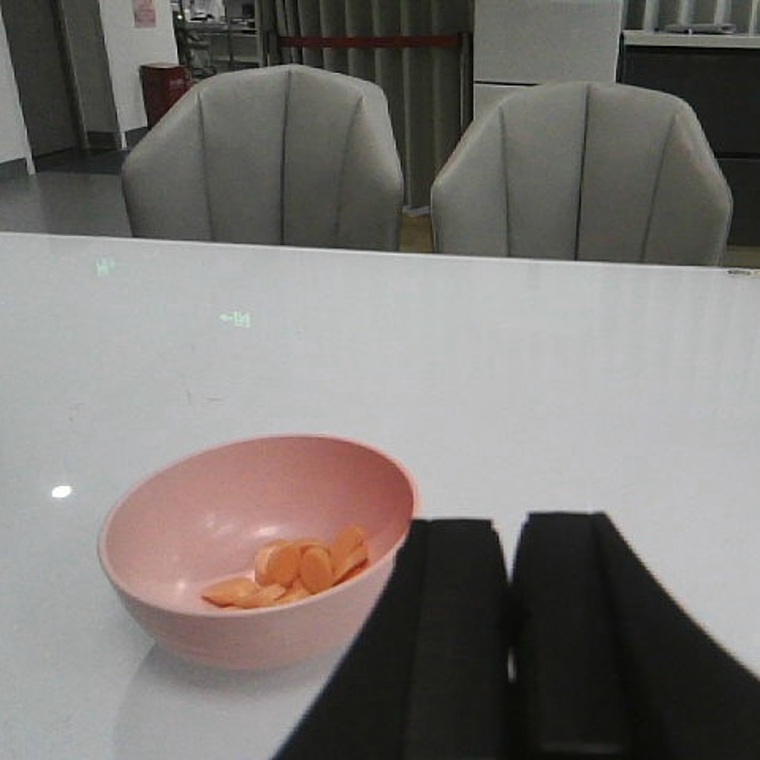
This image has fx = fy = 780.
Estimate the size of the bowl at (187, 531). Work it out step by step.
Real span ≈ 13.2 cm
Edges: (120, 600), (417, 498)
Apparent span = √((417 - 120)² + (600 - 498)²) = 314 px
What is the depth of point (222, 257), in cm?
88.1
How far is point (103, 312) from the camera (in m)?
0.72
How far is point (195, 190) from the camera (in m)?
1.36
